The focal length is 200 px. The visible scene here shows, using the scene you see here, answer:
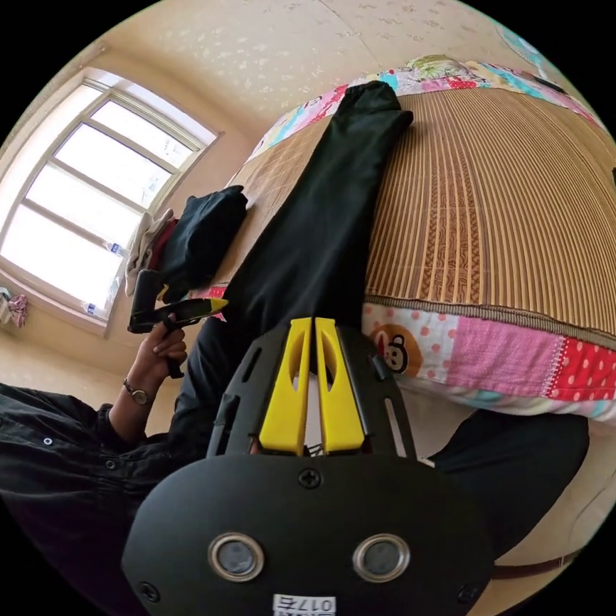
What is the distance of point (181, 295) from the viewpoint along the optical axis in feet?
2.656

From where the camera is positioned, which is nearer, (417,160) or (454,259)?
(454,259)

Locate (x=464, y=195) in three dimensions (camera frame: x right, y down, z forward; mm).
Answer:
(239, -181, 226)

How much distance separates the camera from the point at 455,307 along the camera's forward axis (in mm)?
192

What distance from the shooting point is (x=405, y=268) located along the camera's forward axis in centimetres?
25.2

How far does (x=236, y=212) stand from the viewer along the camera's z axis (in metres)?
0.665

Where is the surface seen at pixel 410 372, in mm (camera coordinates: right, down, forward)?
(133, 81, 228)

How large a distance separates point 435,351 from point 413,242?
0.154 metres

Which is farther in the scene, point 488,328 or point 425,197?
point 425,197

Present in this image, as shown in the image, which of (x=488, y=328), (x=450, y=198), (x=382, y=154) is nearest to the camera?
(x=488, y=328)

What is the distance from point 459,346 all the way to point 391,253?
0.522 feet

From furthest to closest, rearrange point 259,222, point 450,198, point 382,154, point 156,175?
point 156,175, point 259,222, point 382,154, point 450,198

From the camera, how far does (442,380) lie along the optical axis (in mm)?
199

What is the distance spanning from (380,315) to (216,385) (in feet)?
1.431

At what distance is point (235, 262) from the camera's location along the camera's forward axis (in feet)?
1.899

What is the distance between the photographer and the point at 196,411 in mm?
408

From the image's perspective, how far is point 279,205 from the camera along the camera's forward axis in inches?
21.99

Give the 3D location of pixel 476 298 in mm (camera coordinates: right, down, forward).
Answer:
(189, -15, 178)

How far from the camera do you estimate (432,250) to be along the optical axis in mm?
236

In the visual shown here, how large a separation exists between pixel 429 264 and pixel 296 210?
1.080 feet

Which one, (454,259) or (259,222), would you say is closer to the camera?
(454,259)

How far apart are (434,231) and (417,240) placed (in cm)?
3.0

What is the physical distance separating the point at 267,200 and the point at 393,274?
569mm
